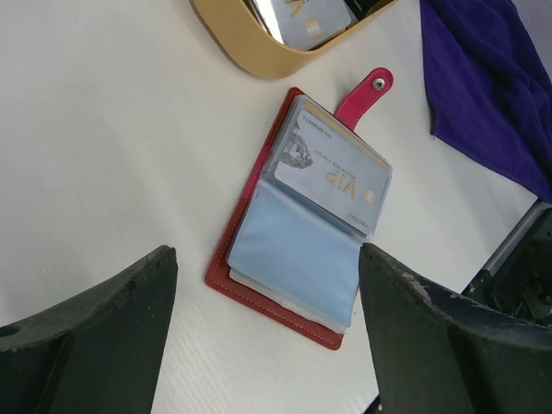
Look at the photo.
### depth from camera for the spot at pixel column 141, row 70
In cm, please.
around 23.2 cm

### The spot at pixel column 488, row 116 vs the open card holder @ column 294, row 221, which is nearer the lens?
the open card holder @ column 294, row 221

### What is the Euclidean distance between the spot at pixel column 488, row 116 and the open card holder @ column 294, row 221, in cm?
around 31.0 cm

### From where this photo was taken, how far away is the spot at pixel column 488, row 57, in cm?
around 43.9 cm

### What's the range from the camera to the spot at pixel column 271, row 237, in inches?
around 9.6 in

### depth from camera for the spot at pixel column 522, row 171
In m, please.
around 0.454 m

